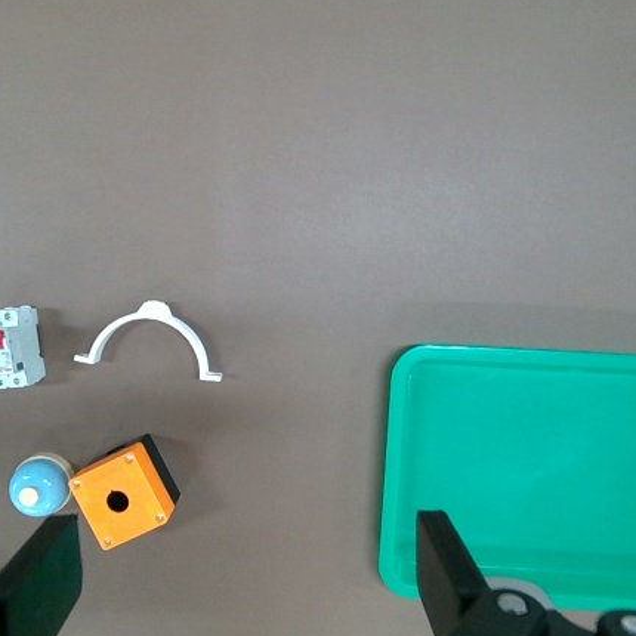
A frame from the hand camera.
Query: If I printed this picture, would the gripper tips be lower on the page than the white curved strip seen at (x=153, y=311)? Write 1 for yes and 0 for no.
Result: 1
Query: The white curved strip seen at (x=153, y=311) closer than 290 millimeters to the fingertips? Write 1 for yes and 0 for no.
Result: 0
